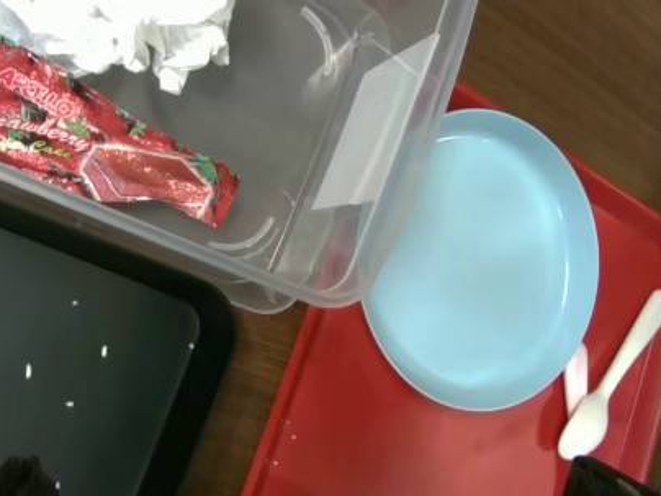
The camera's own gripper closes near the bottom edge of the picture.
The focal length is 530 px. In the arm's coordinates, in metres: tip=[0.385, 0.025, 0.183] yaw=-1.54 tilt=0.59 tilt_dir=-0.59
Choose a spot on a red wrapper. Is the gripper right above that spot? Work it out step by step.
Red wrapper: at (12, 107)
Spot straight below the gripper: (172, 365)
Gap right in the picture ≈ -0.074 m
Gap up in the picture ≈ 0.118 m
Picture right, in the arm's axes = (cos(yaw), sin(yaw)) = (cos(-1.54), sin(-1.54)) = (0.031, -1.000)
Picture up, in the arm's axes = (-sin(yaw), cos(yaw)) = (1.000, 0.031)
Move = gap right · picture right + gap up · picture up = -0.074 · (0.031, -1.000) + 0.118 · (1.000, 0.031) = (0.116, 0.078) m
Target = tip + move = (0.385, 0.025) + (0.116, 0.078) = (0.501, 0.103) m
Distance to move = √(0.116² + 0.078²) = 0.140 m
Lined up (within 0.02 m)? 0.140 ≥ 0.02, so no
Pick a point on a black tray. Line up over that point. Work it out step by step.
Black tray: at (23, 264)
Spot straight below the gripper: (172, 365)
Gap right in the picture ≈ -0.070 m
Gap up in the picture ≈ 0.049 m
Picture right, in the arm's axes = (cos(yaw), sin(yaw)) = (cos(-1.54), sin(-1.54)) = (0.031, -1.000)
Picture up, in the arm's axes = (-sin(yaw), cos(yaw)) = (1.000, 0.031)
Move = gap right · picture right + gap up · picture up = -0.070 · (0.031, -1.000) + 0.049 · (1.000, 0.031) = (0.047, 0.072) m
Target = tip + move = (0.385, 0.025) + (0.047, 0.072) = (0.432, 0.097) m
Distance to move = √(0.047² + 0.072²) = 0.086 m
Lined up already (within 0.02 m)? 0.086 ≥ 0.02, so no
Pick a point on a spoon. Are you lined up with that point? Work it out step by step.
Spoon: at (588, 424)
Spot straight below the gripper: (172, 365)
Gap right in the picture ≈ 0.279 m
Gap up in the picture ≈ -0.049 m
Picture right, in the arm's axes = (cos(yaw), sin(yaw)) = (cos(-1.54), sin(-1.54)) = (0.031, -1.000)
Picture up, in the arm's axes = (-sin(yaw), cos(yaw)) = (1.000, 0.031)
Move = gap right · picture right + gap up · picture up = 0.279 · (0.031, -1.000) + (-0.049) · (1.000, 0.031) = (-0.040, -0.281) m
Target = tip + move = (0.385, 0.025) + (-0.040, -0.281) = (0.345, -0.256) m
Distance to move = √((-0.040)² + (-0.281)²) = 0.284 m
Lined up (within 0.02 m)? 0.284 ≥ 0.02, so no
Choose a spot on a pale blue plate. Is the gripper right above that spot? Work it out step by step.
Pale blue plate: at (478, 305)
Spot straight below the gripper: (172, 365)
Gap right in the picture ≈ 0.192 m
Gap up in the picture ≈ 0.033 m
Picture right, in the arm's axes = (cos(yaw), sin(yaw)) = (cos(-1.54), sin(-1.54)) = (0.031, -1.000)
Picture up, in the arm's axes = (-sin(yaw), cos(yaw)) = (1.000, 0.031)
Move = gap right · picture right + gap up · picture up = 0.192 · (0.031, -1.000) + 0.033 · (1.000, 0.031) = (0.039, -0.191) m
Target = tip + move = (0.385, 0.025) + (0.039, -0.191) = (0.424, -0.166) m
Distance to move = √(0.039² + (-0.191)²) = 0.195 m
Lined up (within 0.02 m)? 0.195 ≥ 0.02, so no
